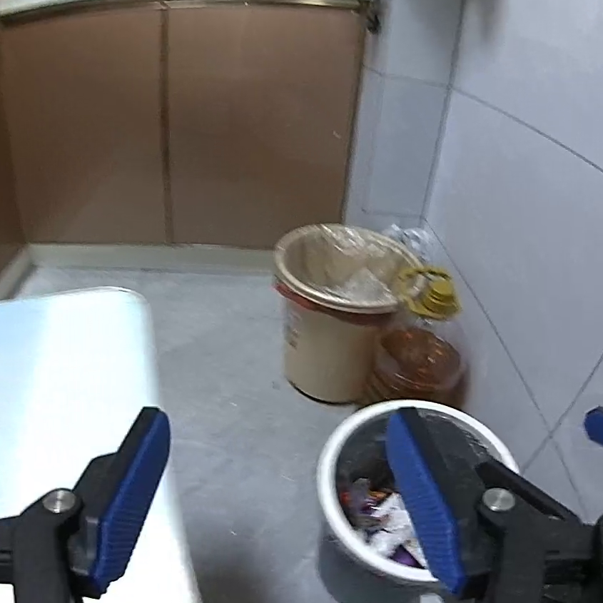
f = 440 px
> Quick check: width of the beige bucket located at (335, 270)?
19.4 cm
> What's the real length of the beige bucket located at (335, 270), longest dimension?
34.6 cm
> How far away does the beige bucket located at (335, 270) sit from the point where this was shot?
89.8 cm
